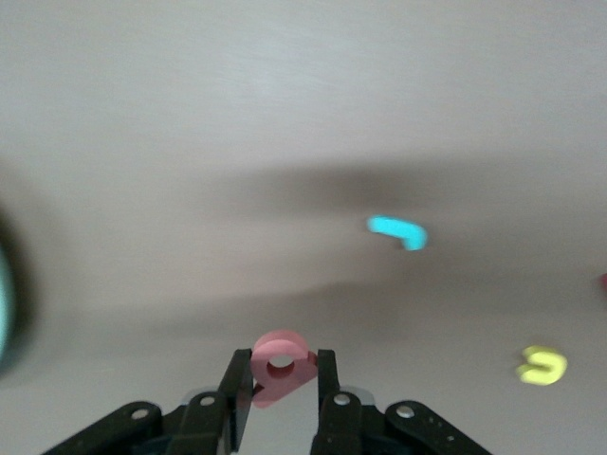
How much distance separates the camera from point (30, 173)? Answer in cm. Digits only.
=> 23
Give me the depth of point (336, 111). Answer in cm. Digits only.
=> 21
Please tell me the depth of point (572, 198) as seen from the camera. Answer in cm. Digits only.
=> 22
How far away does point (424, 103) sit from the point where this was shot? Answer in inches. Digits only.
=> 8
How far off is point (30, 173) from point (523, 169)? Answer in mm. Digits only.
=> 299
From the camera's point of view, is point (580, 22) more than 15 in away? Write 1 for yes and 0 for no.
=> 0
